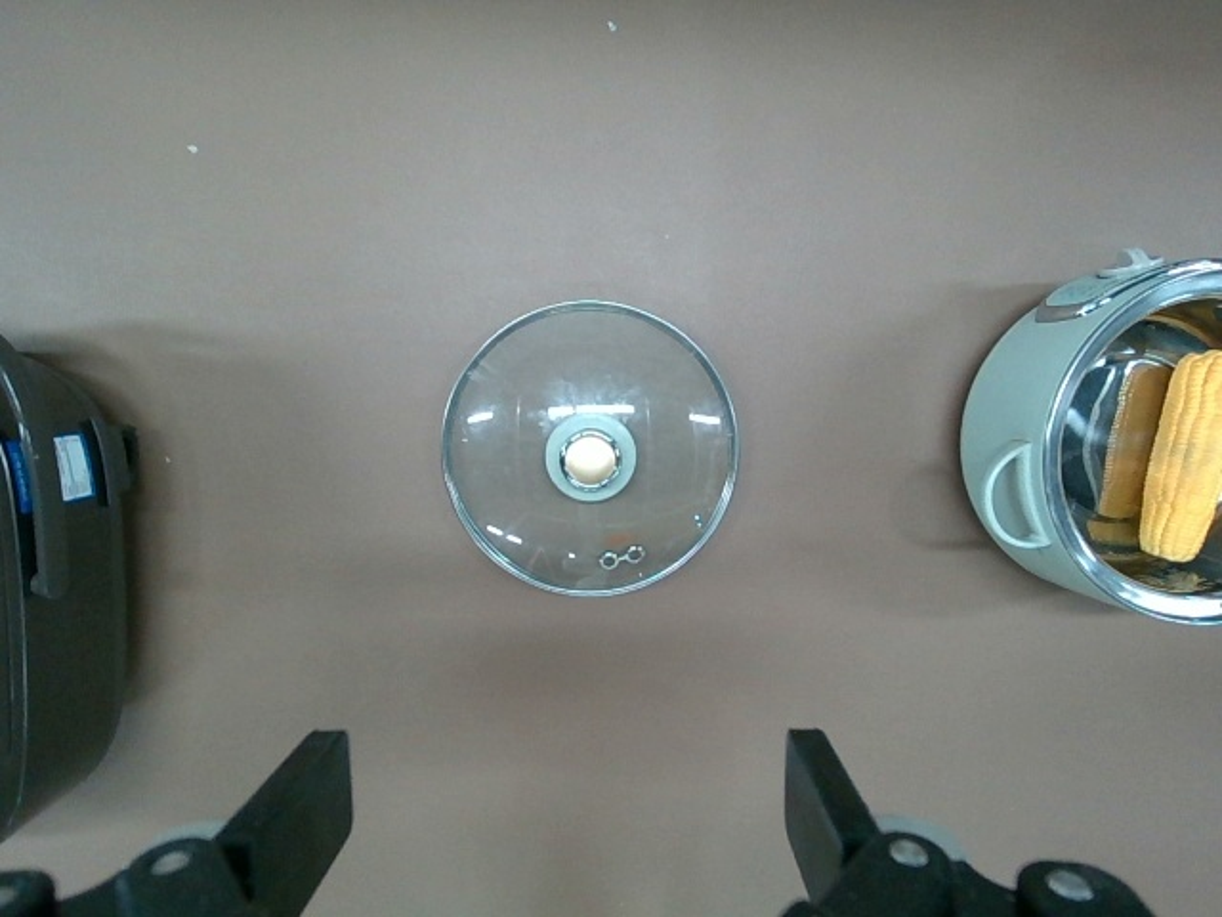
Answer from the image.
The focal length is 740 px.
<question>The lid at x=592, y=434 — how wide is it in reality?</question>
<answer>23.9 cm</answer>
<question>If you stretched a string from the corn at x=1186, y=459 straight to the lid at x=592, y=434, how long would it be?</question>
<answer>40.9 cm</answer>
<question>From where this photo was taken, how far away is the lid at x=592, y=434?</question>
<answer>55.2 cm</answer>
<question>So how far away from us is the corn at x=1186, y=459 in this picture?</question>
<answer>49.7 cm</answer>
